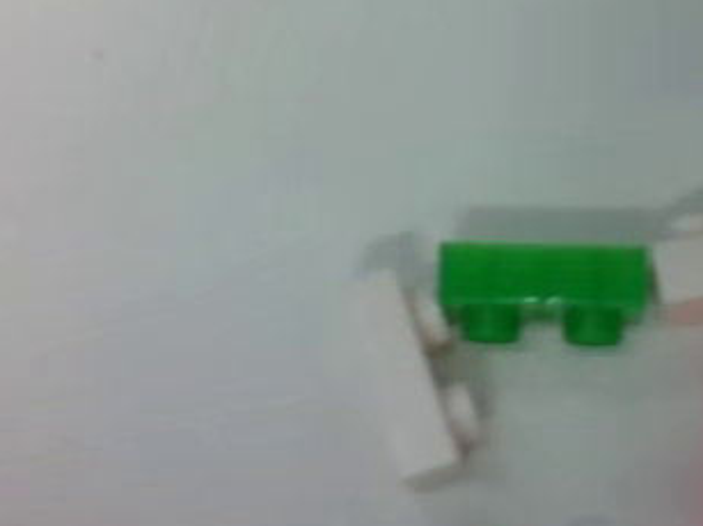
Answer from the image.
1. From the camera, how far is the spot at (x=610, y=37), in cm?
22.9 centimeters
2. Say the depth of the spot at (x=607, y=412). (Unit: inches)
8.4 inches
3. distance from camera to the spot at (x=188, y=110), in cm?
23.7 centimeters
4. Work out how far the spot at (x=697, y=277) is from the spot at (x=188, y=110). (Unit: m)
0.090 meters
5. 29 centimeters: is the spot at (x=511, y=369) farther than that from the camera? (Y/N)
N
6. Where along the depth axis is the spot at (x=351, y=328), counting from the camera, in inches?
8.8 inches
